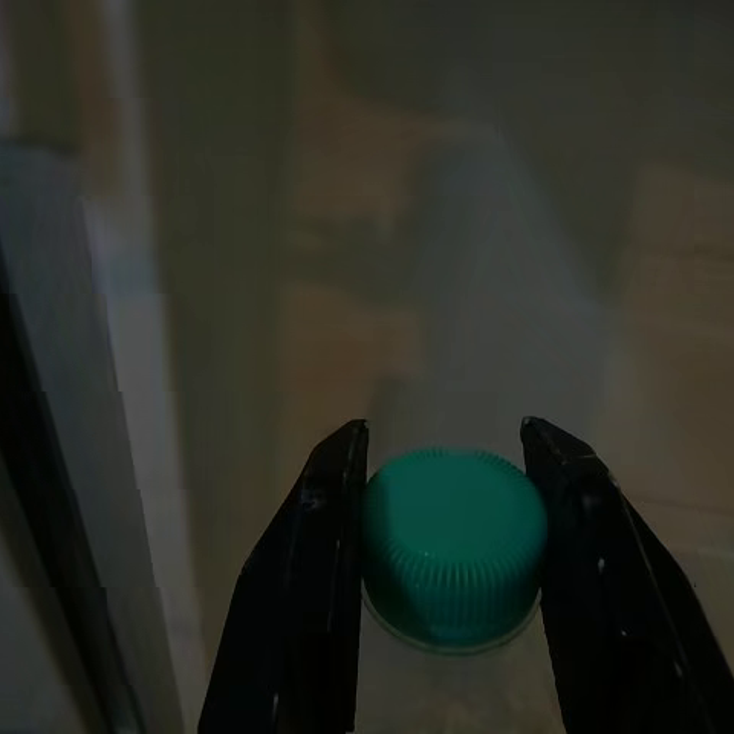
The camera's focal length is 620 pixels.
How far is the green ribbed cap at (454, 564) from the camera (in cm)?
8.7
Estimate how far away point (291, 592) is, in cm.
7.1
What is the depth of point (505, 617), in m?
0.083
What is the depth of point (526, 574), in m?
0.082
